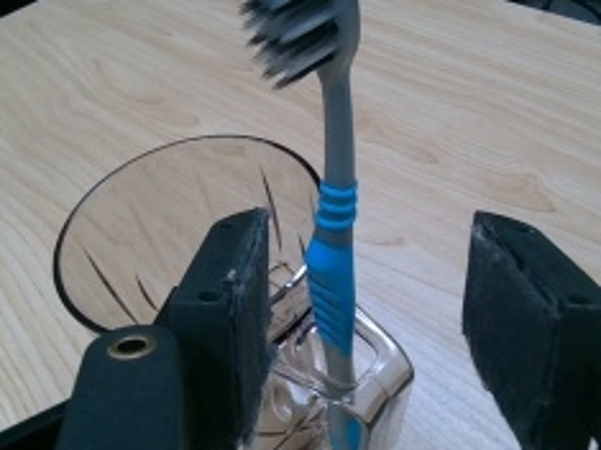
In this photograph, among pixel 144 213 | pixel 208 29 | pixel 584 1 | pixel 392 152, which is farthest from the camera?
pixel 584 1

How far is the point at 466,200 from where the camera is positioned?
0.925 feet

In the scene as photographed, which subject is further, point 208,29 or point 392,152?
point 208,29

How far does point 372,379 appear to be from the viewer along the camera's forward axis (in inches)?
5.23

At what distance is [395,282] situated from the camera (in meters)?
0.254

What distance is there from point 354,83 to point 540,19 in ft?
0.483

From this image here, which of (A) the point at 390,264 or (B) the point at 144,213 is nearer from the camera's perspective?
(B) the point at 144,213

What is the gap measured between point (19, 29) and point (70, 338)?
0.357 metres

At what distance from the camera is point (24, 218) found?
32.5cm

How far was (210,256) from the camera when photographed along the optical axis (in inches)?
3.58

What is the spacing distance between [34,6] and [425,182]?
432 millimetres

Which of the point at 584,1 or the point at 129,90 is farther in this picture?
the point at 584,1

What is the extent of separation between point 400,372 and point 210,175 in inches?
3.65

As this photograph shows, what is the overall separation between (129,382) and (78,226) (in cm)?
11.0

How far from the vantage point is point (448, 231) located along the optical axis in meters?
0.270

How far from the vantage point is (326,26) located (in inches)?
3.46

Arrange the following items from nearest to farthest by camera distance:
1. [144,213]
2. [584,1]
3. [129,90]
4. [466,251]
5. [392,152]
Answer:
1. [144,213]
2. [466,251]
3. [392,152]
4. [129,90]
5. [584,1]

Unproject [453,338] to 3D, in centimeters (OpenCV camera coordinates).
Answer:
(6.5, 4.8, 22.9)

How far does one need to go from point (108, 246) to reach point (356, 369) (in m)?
0.089

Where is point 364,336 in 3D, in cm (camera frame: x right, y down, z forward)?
(1.6, 2.8, 13.8)

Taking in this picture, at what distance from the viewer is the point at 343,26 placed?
89mm

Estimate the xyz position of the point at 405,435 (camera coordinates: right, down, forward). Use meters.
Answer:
(0.040, 0.079, 0.205)

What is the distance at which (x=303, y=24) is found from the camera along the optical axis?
0.281 ft
